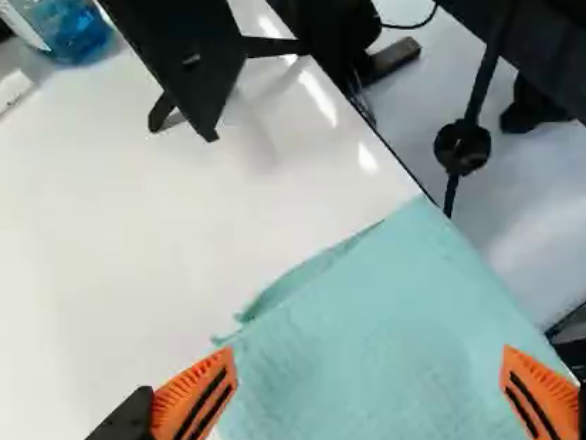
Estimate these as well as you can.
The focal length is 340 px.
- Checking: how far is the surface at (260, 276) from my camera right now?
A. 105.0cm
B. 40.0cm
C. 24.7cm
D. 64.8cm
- C
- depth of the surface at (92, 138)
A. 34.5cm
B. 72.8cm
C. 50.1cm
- A
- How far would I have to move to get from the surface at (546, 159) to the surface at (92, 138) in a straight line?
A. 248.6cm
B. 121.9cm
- B
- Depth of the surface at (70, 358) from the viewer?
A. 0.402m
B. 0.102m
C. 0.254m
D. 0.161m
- C
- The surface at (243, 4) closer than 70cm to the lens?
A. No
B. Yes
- B
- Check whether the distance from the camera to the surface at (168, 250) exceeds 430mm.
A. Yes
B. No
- B
